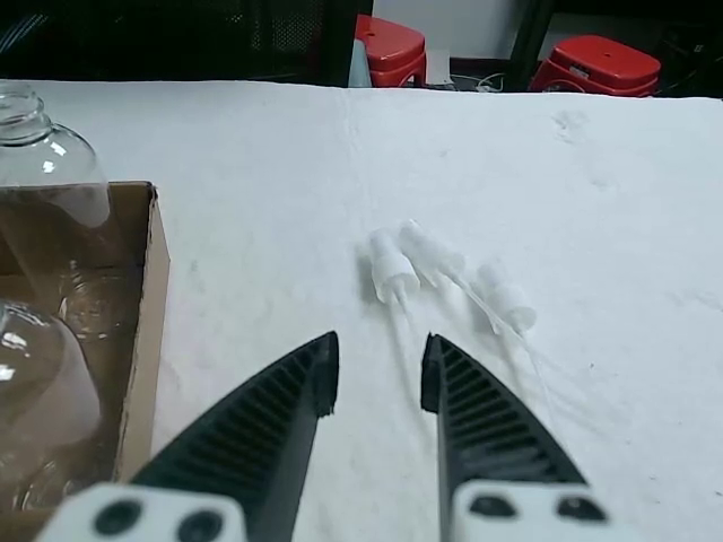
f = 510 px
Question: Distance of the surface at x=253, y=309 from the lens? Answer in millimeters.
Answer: Around 300 mm

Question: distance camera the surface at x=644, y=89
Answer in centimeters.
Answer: Around 127.6 cm

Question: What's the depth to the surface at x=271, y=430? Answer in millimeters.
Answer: Around 96 mm

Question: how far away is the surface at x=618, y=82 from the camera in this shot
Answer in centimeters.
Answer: Around 124.6 cm

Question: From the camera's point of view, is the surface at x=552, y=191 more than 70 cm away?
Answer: No

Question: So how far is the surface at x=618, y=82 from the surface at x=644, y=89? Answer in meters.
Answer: Around 0.086 m

